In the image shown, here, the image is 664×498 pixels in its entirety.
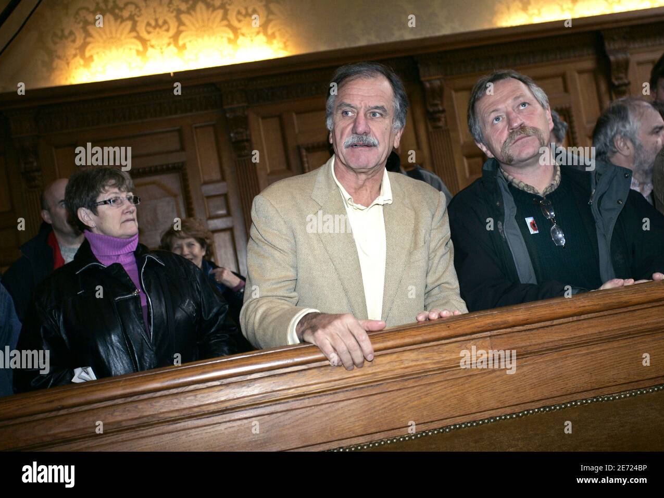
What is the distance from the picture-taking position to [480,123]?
2.53 metres

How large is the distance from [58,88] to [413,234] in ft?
13.4

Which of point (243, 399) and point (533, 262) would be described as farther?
point (533, 262)

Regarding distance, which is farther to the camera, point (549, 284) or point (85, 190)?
point (85, 190)

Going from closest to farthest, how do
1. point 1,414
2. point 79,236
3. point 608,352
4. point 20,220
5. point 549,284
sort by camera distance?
point 1,414
point 608,352
point 549,284
point 79,236
point 20,220

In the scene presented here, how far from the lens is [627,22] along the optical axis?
5.51 meters

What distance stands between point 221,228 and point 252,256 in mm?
3403

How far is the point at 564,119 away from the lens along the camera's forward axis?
573cm

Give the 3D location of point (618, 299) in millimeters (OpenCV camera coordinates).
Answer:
(694, 121, 1535)

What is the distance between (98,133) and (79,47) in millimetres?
775

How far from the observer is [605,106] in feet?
18.6

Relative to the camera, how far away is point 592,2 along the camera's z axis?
226 inches

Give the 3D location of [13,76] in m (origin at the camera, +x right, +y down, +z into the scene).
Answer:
(-2.67, -1.44, 5.33)

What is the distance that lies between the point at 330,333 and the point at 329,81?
4406mm

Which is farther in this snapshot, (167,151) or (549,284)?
(167,151)

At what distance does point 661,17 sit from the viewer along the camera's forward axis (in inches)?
218

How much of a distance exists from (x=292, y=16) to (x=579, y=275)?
160 inches

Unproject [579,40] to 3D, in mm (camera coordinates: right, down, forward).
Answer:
(2201, -1851, 5648)

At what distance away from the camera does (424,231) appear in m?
2.22

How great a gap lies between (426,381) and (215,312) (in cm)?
142

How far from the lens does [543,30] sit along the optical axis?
549 centimetres

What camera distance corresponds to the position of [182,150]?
17.8ft

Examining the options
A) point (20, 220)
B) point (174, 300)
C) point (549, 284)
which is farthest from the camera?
point (20, 220)
